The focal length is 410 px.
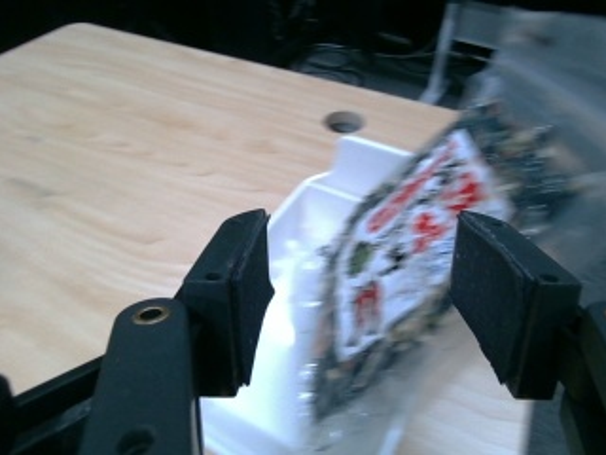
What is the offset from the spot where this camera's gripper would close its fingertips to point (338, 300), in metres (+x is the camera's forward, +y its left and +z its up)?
(0.141, -0.007, -0.038)

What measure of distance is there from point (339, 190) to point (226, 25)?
63.02 inches

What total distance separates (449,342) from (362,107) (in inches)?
15.85

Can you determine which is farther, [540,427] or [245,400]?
[540,427]

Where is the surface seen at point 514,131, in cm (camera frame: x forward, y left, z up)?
(20.5, -10.9, 4.9)

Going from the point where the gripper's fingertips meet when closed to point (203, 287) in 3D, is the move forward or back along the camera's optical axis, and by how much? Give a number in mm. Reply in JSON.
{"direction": "back", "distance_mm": 39}

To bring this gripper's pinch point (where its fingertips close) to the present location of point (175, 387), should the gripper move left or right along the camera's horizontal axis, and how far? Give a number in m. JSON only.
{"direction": "left", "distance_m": 0.031}

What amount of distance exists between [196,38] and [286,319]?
1631mm

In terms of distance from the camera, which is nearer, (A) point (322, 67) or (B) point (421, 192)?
(B) point (421, 192)

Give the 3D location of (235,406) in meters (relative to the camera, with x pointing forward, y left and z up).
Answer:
(0.274, 0.044, -0.118)

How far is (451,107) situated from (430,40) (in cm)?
43.3

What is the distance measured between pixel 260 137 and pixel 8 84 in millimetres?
377

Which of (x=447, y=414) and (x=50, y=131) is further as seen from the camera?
(x=50, y=131)

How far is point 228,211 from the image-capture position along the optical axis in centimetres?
40.4

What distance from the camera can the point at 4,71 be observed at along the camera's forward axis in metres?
0.61

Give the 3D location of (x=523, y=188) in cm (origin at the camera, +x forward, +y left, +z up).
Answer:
(17.9, -9.9, 1.7)

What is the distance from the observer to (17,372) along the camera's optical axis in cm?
30.3

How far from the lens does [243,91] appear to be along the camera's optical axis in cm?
55.4

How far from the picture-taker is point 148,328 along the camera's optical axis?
66 millimetres

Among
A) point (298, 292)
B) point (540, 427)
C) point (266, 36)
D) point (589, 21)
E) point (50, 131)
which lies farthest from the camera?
point (266, 36)

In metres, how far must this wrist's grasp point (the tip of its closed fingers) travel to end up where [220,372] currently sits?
0.05

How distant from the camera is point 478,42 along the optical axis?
4.932 ft

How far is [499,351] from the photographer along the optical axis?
8.0cm

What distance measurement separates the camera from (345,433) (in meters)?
0.22

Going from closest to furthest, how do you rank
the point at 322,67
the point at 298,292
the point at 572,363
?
the point at 572,363 < the point at 298,292 < the point at 322,67

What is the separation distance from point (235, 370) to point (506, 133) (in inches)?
7.56

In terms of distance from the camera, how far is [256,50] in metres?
1.74
